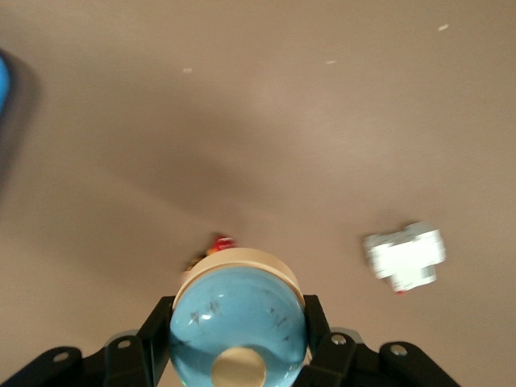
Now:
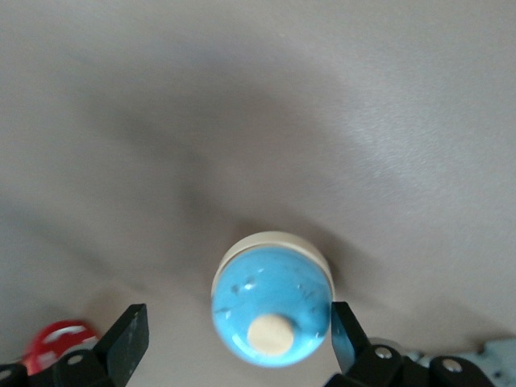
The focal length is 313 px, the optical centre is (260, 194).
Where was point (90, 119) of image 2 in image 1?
[238, 146]
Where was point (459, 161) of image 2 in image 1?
[386, 151]
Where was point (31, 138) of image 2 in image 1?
[212, 156]
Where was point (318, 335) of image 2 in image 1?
moved
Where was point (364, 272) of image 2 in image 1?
[354, 200]
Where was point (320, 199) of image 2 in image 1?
[334, 171]
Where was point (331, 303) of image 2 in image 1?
on the gripper
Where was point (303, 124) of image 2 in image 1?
[325, 142]
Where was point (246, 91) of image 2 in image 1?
[302, 131]
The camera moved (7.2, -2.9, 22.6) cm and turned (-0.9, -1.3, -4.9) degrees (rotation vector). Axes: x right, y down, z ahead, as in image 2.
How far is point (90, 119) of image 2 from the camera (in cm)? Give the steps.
Same point in image 1: (238, 146)
Lens distortion: small
With the camera's turn undone = (238, 146) rotated by (0.9, 1.3, 4.9) degrees = (249, 140)
Parallax in x = 249 − 90 = 159 px
Pixels from centre = 249 − 260 = -11 px
Depth = (focal length × move right − pixels from centre × move ahead) ÷ parallax = (313 × 7.2 − (-11) × 22.6) ÷ 159 = (2253.6 − (-248.6)) ÷ 159 = 2502.2 ÷ 159 = 15.7 cm
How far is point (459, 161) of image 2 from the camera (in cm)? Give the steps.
Same point in image 1: (386, 151)
Lens distortion: small
With the camera's turn undone = (386, 151) rotated by (0.9, 1.3, 4.9) degrees = (398, 157)
Parallax in x = 398 − 459 = -61 px
Pixels from centre = 398 − 260 = 138 px
Depth = (focal length × move right − pixels from centre × move ahead) ÷ parallax = (313 × 7.2 − 138 × 22.6) ÷ (-61) = (2253.6 − 3118.8) ÷ (-61) = -865.2 ÷ (-61) = 14.2 cm
